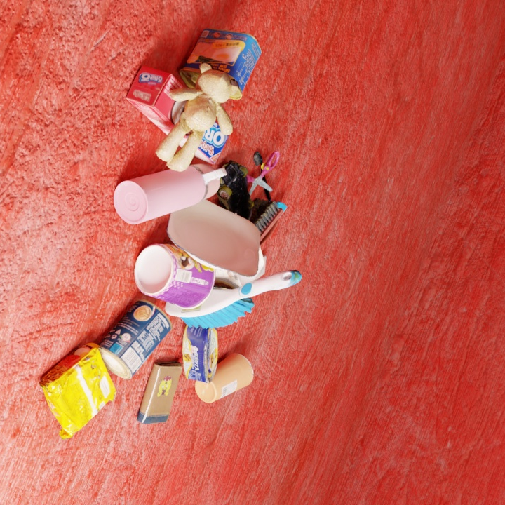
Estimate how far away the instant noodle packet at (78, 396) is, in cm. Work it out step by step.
Opposite edges: (95, 343), (62, 438)
Actual span across the line of sight: about 15.3 cm
Apparent span = sqrt((95 - 62)^2 + (438 - 343)^2) = 101 px
Focal length: about 640 px
Depth = focal length * actual span / apparent span = 640 * 15.3 / 101 = 97.0 cm
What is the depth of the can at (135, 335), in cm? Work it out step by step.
Opposite edges: (158, 308), (108, 369)
Actual span across the line of sight: about 12.8 cm
Apparent span = sqrt((158 - 108)^2 + (369 - 308)^2) = 79 px
Depth = focal length * actual span / apparent span = 640 * 12.8 / 79 = 103.7 cm
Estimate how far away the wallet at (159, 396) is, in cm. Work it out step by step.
Opposite edges: (168, 361), (150, 423)
Actual span across the line of sight: about 12.1 cm
Apparent span = sqrt((168 - 150)^2 + (423 - 361)^2) = 65 px
Depth = focal length * actual span / apparent span = 640 * 12.1 / 65 = 119.1 cm
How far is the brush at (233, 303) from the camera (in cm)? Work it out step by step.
Opposite edges: (171, 315), (300, 272)
Actual span across the line of sight: about 22.8 cm
Apparent span = sqrt((300 - 171)^2 + (315 - 272)^2) = 136 px
Depth = focal length * actual span / apparent span = 640 * 22.8 / 136 = 107.3 cm
